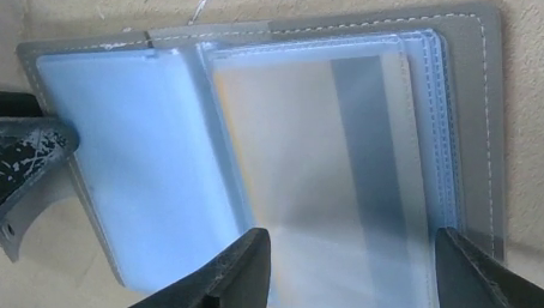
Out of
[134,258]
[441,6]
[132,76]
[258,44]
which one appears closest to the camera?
[441,6]

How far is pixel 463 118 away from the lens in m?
0.13

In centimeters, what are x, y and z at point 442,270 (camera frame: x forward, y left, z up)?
(12.7, -4.3, -3.0)

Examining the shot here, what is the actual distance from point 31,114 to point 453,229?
15.4 centimetres

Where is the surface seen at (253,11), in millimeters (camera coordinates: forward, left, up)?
(151, 5, 40)

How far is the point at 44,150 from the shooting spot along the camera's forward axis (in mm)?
185

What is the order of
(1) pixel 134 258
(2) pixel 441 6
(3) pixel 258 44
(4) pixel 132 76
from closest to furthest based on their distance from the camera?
(2) pixel 441 6
(3) pixel 258 44
(4) pixel 132 76
(1) pixel 134 258

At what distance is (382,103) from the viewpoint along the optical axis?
5.43 inches

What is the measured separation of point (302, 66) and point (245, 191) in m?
0.05

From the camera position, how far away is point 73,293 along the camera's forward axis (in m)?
0.26

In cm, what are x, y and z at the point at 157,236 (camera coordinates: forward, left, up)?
(20.3, 4.2, -3.1)

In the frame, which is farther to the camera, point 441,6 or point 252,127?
point 252,127

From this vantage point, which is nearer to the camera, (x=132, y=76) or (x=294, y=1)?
(x=294, y=1)

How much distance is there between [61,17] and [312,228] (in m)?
0.11

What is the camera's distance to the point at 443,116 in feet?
0.43

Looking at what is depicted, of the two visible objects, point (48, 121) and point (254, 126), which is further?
point (48, 121)

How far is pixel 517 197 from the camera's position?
0.439 feet

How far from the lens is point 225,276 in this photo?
0.11 metres

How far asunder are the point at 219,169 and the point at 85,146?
2.14 inches

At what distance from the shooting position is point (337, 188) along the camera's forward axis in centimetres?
15.6

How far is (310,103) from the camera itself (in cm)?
14.8

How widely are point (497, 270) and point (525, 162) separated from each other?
41mm

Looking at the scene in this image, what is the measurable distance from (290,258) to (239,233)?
0.068ft
